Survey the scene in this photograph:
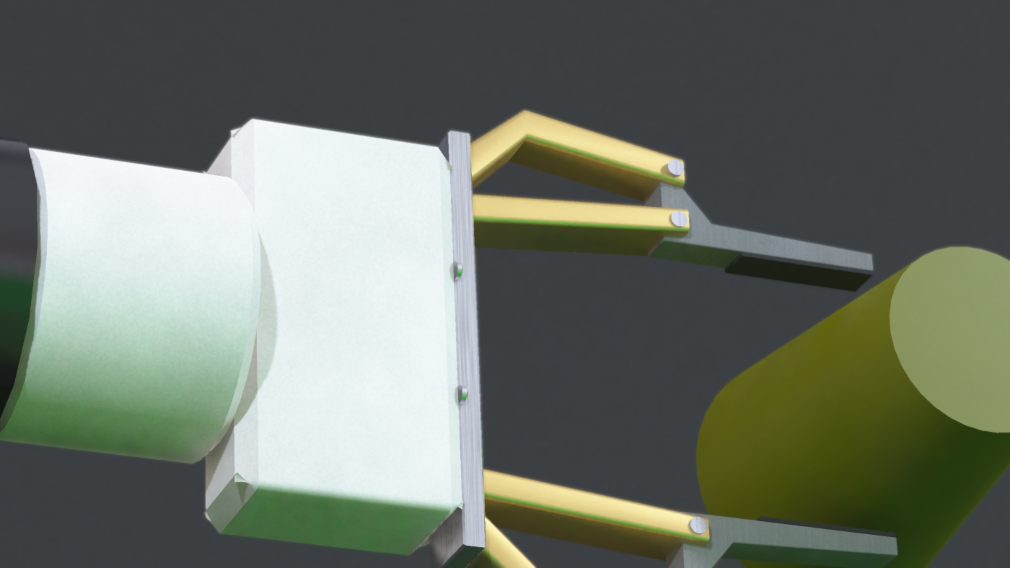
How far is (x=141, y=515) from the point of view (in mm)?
1547

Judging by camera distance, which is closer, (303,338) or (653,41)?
(303,338)

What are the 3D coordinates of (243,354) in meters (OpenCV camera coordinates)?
(-0.062, 0.017, 0.998)

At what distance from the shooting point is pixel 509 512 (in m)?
1.04

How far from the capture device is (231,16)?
1.87m

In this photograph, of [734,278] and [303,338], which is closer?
[303,338]

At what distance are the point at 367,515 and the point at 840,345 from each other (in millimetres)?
136

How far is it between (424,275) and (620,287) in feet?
2.50

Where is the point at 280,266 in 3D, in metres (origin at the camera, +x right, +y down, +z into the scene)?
(-0.055, -0.004, 1.027)

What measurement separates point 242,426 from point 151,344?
1.29 inches

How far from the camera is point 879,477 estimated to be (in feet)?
3.51

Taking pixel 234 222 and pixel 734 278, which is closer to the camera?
pixel 234 222

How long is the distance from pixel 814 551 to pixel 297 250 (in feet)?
0.50

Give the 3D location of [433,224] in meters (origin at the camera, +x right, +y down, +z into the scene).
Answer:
(-0.018, -0.015, 1.049)

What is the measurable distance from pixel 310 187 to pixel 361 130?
793 millimetres

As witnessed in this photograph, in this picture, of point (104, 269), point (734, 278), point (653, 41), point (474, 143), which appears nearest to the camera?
point (104, 269)

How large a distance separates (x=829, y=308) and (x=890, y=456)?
787 millimetres

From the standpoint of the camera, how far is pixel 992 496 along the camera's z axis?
1766 millimetres

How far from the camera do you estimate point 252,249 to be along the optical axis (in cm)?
100.3

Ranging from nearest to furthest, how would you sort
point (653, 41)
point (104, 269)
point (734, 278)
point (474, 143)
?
point (104, 269) → point (474, 143) → point (734, 278) → point (653, 41)

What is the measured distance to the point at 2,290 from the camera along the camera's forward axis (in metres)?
0.97

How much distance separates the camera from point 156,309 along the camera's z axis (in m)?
0.99

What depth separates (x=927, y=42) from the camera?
209.8 cm
